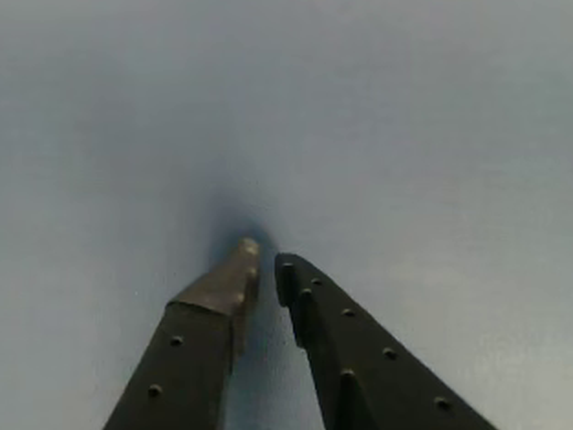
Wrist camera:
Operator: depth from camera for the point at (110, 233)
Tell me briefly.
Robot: The point at (110, 233) appears at a camera distance of 126mm.
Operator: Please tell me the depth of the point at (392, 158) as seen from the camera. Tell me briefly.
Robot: The point at (392, 158) lies at roughly 137mm from the camera.
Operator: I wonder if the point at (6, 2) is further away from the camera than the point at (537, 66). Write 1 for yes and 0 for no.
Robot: 0
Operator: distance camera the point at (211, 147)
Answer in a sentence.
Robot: Seen from the camera, the point at (211, 147) lies at a depth of 129mm.
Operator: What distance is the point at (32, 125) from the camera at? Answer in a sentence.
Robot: In camera coordinates, the point at (32, 125) has a depth of 118mm.
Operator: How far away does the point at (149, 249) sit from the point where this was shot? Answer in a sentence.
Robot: The camera sees the point at (149, 249) at a depth of 129mm.
